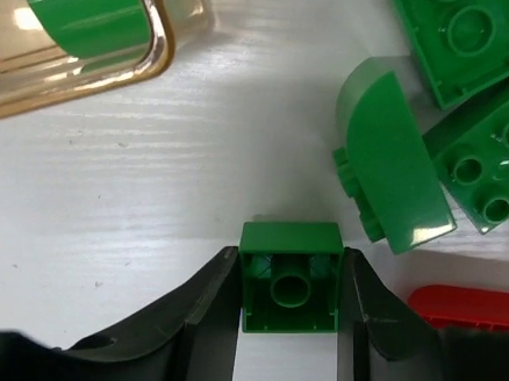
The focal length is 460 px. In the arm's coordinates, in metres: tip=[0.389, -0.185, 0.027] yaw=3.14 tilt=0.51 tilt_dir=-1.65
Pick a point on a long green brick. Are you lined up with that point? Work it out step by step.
Long green brick: pixel (449, 4)
Where the gripper would land: (280, 262)
Gap right in the image: about 0.046 m
Gap up in the image: about 0.078 m
Image right, in the arm's axes = (cos(yaw), sin(yaw)) = (cos(3.14), sin(3.14)) = (-1.000, 0.002)
Image up, in the arm's axes = (-sin(yaw), cos(yaw)) = (-0.002, -1.000)
Move = gap right * image right + gap up * image up = 0.046 * (-1.000, 0.002) + 0.078 * (-0.002, -1.000) = (-0.046, -0.078) m
New position = tip + move = (0.389, -0.185) + (-0.046, -0.078) = (0.343, -0.263) m
Distance to move = sqrt((-0.046)^2 + (-0.078)^2) = 0.091 m
Lined up (within 0.02 m)? 0.091 >= 0.02, so no
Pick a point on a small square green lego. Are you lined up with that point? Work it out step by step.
Small square green lego: pixel (292, 290)
Where the gripper would land: (280, 262)
Gap right in the image: about 0.004 m
Gap up in the image: about -0.006 m
Image right, in the arm's axes = (cos(yaw), sin(yaw)) = (cos(3.14), sin(3.14)) = (-1.000, 0.002)
Image up, in the arm's axes = (-sin(yaw), cos(yaw)) = (-0.002, -1.000)
Move = gap right * image right + gap up * image up = 0.004 * (-1.000, 0.002) + (-0.006) * (-0.002, -1.000) = (-0.004, 0.006) m
New position = tip + move = (0.389, -0.185) + (-0.004, 0.006) = (0.385, -0.179) m
Distance to move = sqrt((-0.004)^2 + 0.006^2) = 0.007 m
Lined up (within 0.02 m)? 0.007 < 0.02, so yes
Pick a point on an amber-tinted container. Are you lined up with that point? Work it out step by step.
Amber-tinted container: pixel (165, 50)
Where the gripper would land: (280, 262)
Gap right in the image: about -0.017 m
Gap up in the image: about 0.068 m
Image right, in the arm's axes = (cos(yaw), sin(yaw)) = (cos(3.14), sin(3.14)) = (-1.000, 0.002)
Image up, in the arm's axes = (-sin(yaw), cos(yaw)) = (-0.002, -1.000)
Move = gap right * image right + gap up * image up = -0.017 * (-1.000, 0.002) + 0.068 * (-0.002, -1.000) = (0.017, -0.068) m
New position = tip + move = (0.389, -0.185) + (0.017, -0.068) = (0.406, -0.253) m
Distance to move = sqrt(0.017^2 + (-0.068)^2) = 0.070 m
Lined up (within 0.02 m)? 0.070 >= 0.02, so no
